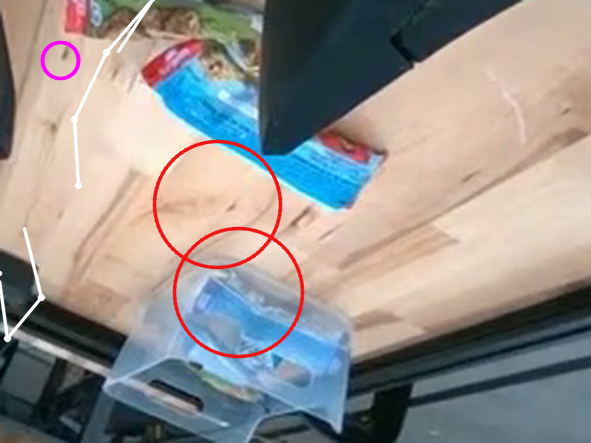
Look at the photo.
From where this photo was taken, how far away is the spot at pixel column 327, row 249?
0.489 m.
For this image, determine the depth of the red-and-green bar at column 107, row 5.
0.310 m.
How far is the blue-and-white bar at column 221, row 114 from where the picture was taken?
0.344 m.
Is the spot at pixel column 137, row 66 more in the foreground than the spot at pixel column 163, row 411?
Yes.
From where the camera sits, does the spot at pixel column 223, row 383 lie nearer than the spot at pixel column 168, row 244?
No.
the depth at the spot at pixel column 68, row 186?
0.506 m.
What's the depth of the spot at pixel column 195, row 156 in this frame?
0.433 m.
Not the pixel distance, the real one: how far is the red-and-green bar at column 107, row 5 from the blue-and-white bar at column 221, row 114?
0.070 m.
